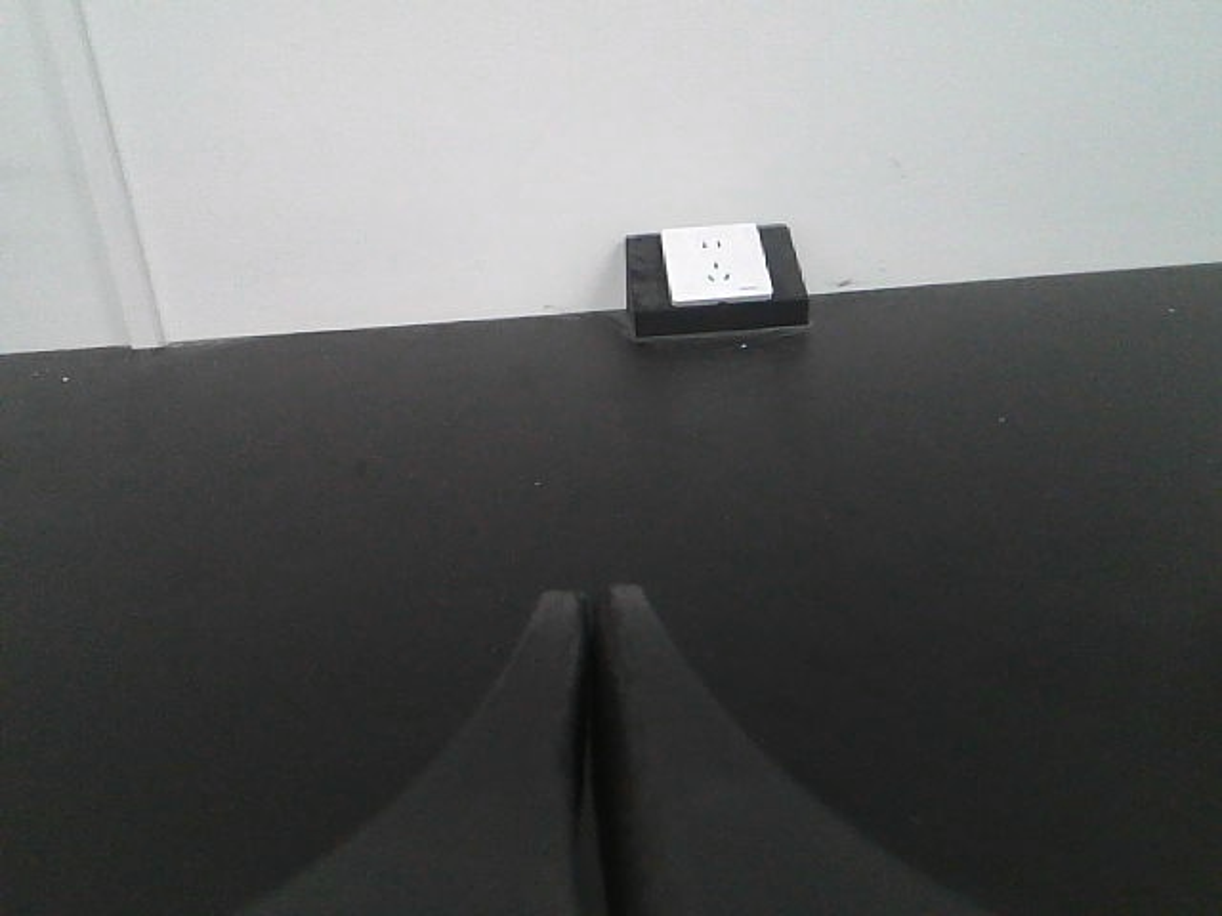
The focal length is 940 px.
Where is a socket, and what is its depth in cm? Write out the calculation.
Pixel: (716, 281)
Opposite edges: (665, 268), (764, 259)
Apparent size = sqrt((764 - 665)^2 + (268 - 259)^2) = 99 px
Actual size: about 8.4 cm
Depth = focal length * actual size / apparent size = 940 * 8.4 / 99 = 79.8 cm
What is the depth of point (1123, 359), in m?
0.671
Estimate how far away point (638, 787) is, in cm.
7.6
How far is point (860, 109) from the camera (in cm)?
80.2
